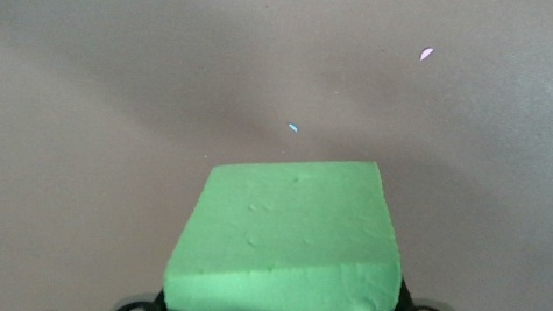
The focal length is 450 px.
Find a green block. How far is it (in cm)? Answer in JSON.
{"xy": [284, 276], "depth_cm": 11.2}
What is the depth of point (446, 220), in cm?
29.5
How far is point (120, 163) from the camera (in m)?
0.296
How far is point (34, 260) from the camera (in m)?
0.321
